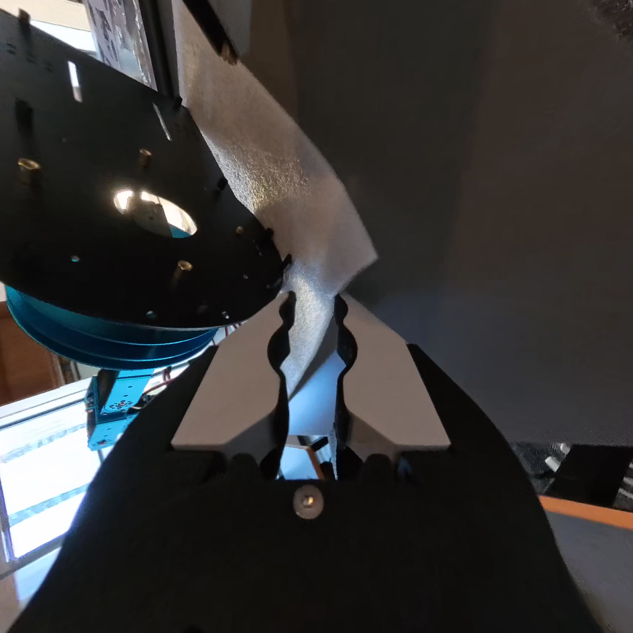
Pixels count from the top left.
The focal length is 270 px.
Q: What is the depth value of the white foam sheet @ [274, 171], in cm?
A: 17.3
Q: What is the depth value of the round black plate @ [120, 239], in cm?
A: 12.2
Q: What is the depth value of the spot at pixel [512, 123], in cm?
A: 7.3
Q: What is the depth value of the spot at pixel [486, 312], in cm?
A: 9.3
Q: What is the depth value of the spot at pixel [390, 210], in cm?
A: 11.2
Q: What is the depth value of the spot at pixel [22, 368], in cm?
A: 250.0
